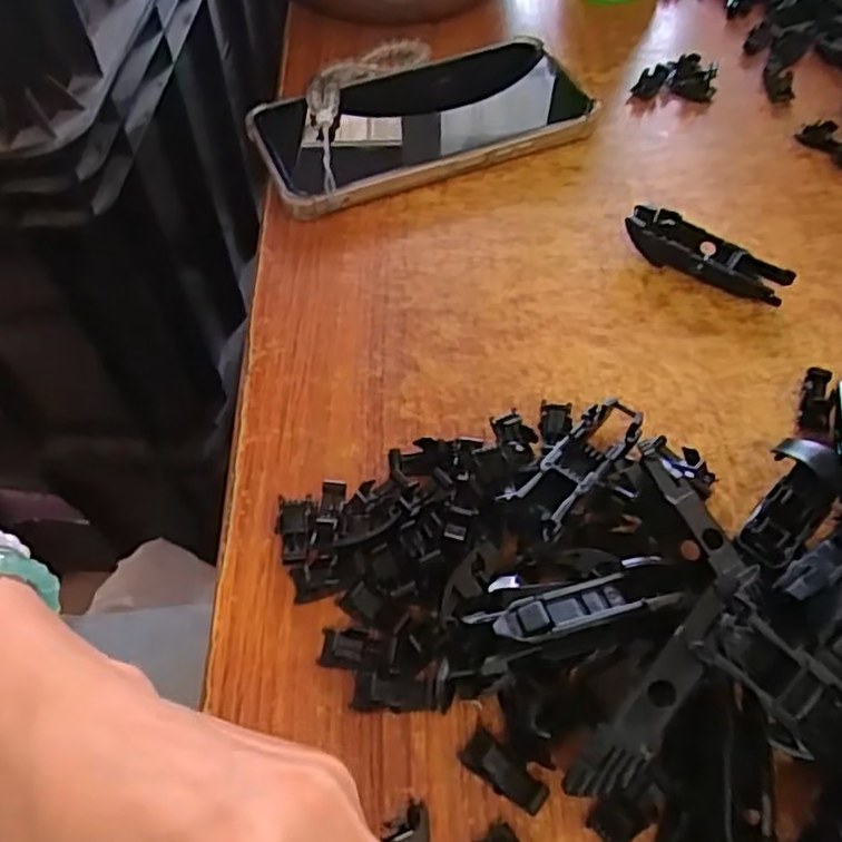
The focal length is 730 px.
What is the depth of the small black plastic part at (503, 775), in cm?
21.3
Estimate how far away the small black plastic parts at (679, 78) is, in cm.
40.1
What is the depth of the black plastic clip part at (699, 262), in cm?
32.1
